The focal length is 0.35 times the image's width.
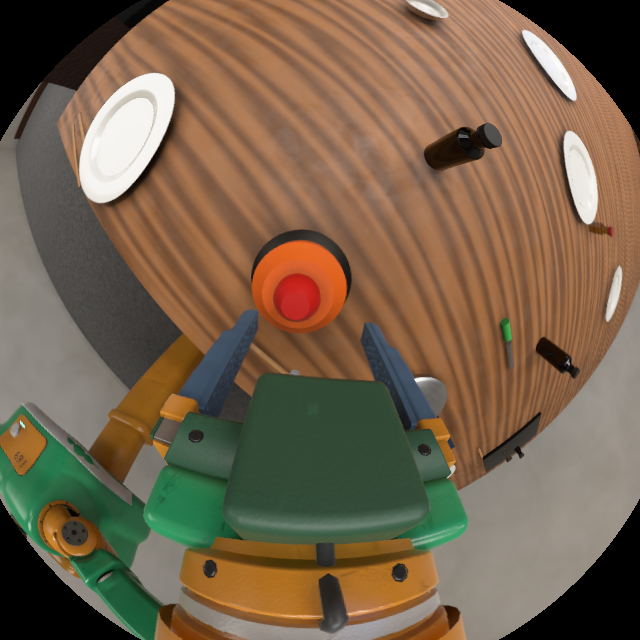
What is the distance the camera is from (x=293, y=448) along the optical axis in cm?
3.1

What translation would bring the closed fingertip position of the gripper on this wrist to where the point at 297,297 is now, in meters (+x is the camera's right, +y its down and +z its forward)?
(-0.011, -0.023, 0.012)

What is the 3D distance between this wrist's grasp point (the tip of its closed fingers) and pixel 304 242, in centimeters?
9.1

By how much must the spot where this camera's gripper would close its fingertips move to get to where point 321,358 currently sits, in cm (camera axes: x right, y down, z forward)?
(1.0, 5.9, 19.6)

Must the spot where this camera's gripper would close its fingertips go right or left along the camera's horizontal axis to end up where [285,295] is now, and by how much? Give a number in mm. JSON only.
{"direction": "left", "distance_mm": 21}

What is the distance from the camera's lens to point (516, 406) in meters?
0.484

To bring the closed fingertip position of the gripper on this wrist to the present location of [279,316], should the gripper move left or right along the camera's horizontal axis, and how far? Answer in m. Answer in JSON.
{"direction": "left", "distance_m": 0.034}

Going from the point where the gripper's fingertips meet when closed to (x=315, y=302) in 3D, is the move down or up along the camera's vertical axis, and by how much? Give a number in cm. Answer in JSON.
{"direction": "up", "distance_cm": 2.0}

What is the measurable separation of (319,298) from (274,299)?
0.040m

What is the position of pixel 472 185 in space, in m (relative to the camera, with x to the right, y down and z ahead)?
(0.243, -0.214, 0.247)

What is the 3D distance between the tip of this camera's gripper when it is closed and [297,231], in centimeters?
12.8

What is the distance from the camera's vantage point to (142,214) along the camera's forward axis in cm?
24.9

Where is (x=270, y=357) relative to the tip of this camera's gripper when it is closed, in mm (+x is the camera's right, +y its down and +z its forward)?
(-76, 58, 190)

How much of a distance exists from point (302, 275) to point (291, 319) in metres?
0.042

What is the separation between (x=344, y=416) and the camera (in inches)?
1.55

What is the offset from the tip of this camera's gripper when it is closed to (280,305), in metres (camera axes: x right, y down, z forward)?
(-0.026, -0.017, 0.015)

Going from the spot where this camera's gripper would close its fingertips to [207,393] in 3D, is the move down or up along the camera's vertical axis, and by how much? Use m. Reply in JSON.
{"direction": "down", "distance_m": 0.025}

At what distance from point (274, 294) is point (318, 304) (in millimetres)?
40

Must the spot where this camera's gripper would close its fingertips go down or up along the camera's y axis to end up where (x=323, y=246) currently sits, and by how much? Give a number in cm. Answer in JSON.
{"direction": "up", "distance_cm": 8.8}

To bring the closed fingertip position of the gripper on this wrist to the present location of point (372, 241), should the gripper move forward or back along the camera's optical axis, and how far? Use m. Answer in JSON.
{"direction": "forward", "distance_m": 0.120}
